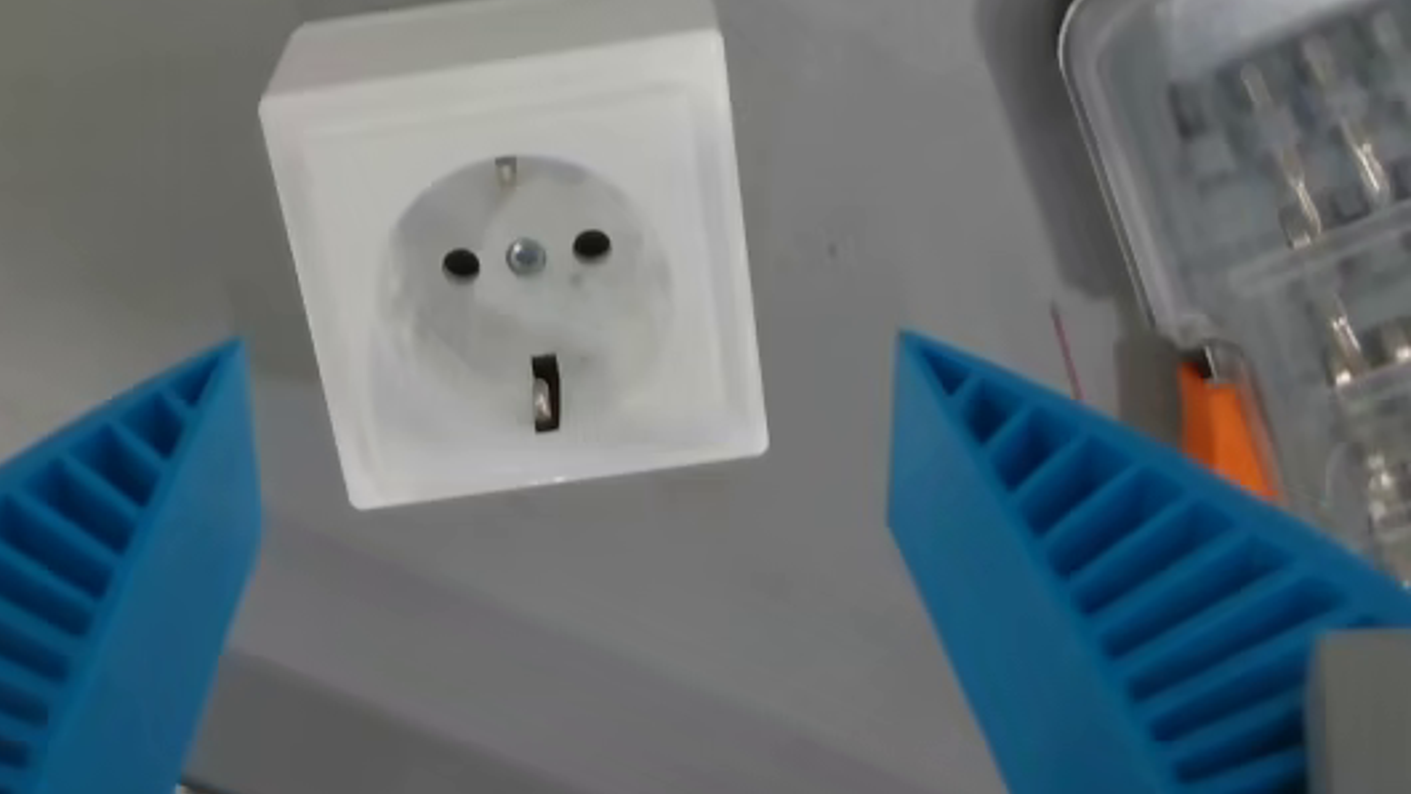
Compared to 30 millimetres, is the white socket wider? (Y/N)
Y

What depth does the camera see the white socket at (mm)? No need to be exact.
222 millimetres

